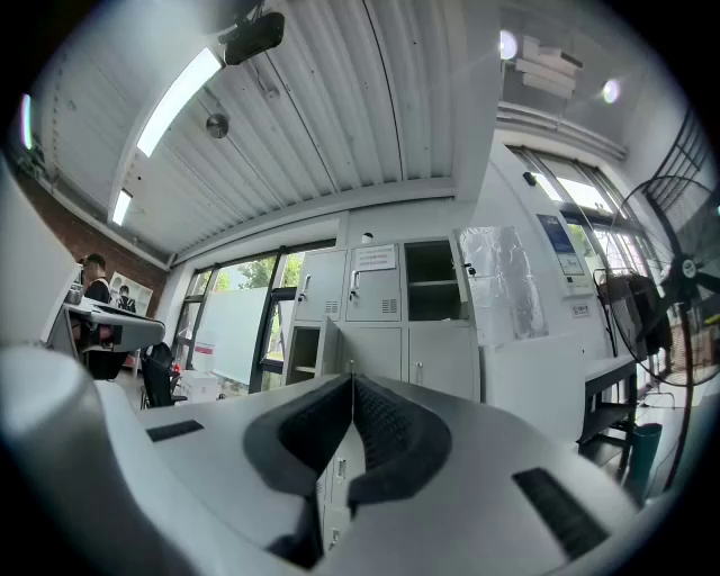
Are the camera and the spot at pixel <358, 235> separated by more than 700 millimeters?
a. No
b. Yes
b

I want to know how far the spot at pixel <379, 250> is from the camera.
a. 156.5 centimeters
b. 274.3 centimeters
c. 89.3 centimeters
c

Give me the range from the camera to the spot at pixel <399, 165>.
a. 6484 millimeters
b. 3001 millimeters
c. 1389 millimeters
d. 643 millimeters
c

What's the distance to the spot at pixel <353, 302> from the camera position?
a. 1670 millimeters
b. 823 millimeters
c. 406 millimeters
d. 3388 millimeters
b

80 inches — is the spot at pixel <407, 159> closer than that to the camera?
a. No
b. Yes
b

